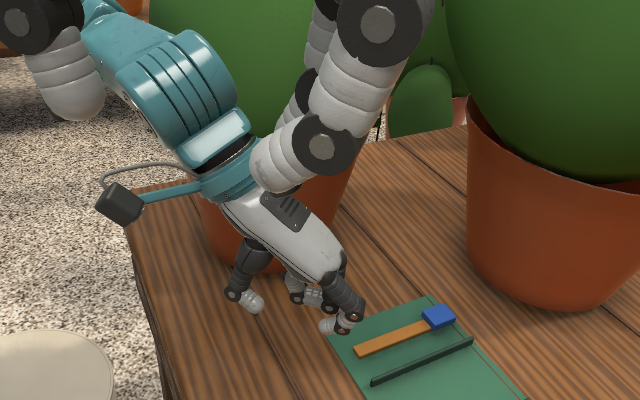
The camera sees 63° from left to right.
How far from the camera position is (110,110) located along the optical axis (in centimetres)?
306.3

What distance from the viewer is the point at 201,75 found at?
1.194 ft

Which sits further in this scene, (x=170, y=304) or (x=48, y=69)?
(x=170, y=304)

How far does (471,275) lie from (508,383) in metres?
0.200

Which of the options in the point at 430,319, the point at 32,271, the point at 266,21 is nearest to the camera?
the point at 266,21

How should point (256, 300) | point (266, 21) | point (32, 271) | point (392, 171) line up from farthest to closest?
point (32, 271), point (392, 171), point (266, 21), point (256, 300)

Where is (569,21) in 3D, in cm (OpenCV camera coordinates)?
(22.3, -15.9, 46.3)

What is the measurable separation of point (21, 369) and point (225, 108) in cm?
112.8

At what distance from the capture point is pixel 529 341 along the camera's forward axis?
0.712 meters

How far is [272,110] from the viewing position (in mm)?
559

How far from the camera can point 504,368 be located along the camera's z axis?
26.43 inches

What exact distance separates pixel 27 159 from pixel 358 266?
233.1 cm

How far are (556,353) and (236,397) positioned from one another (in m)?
0.426

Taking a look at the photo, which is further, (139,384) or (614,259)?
(139,384)

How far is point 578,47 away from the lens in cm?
46.6

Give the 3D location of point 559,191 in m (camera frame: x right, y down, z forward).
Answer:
(0.279, -0.010, 0.605)

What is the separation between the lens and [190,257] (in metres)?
0.797

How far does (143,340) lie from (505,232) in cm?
138.7

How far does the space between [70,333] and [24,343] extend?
0.337 feet

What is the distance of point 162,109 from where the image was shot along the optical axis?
1.160 feet

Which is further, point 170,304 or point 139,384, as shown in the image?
point 139,384

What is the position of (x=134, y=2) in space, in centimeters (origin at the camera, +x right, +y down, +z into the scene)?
(-97.1, -103.4, 271.8)

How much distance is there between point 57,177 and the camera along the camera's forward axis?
8.065 feet
